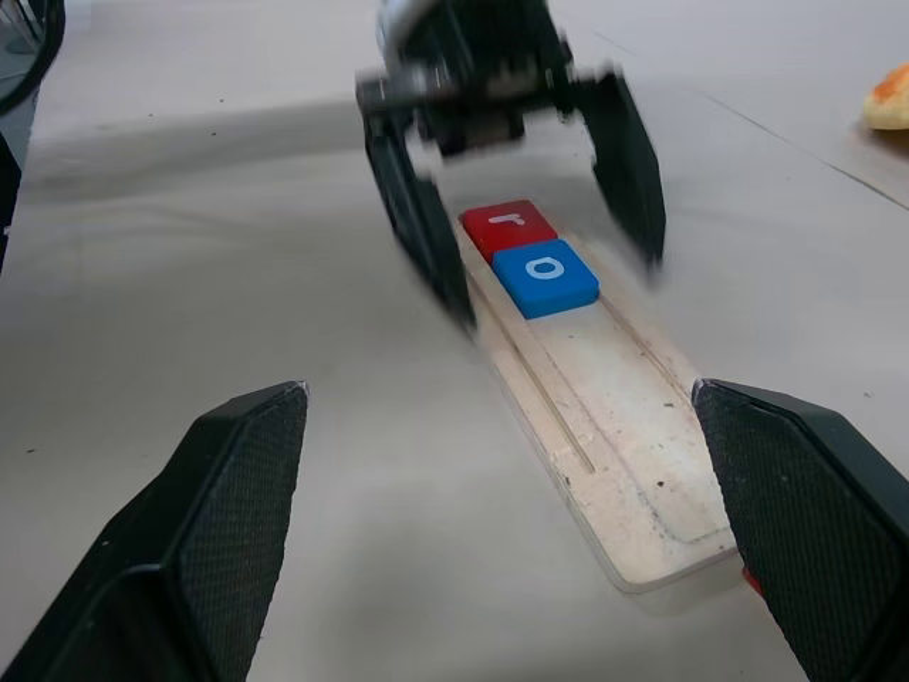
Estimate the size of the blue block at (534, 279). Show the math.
Actual size ≈ 3.2 cm
Edge pixels: (505, 287), (586, 267)
Apparent size = √((586 - 505)² + (287 - 267)²) = 83 px
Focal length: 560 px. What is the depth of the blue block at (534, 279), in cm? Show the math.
Depth = focal length × actual size / apparent size = 560 × 3.2 / 83 = 21.6 cm
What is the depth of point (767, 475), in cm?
7.9
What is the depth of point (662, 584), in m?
0.133
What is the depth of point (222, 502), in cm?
6.6
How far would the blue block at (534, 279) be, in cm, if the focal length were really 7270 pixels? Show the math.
Depth = focal length × actual size / apparent size = 7270 × 3.2 / 83 = 280.3 cm
